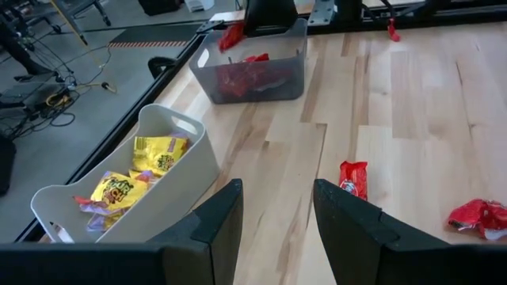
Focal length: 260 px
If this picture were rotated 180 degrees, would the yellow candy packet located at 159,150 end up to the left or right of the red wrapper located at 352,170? right
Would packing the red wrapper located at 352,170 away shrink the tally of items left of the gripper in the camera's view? no
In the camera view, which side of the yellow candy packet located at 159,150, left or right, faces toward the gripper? right
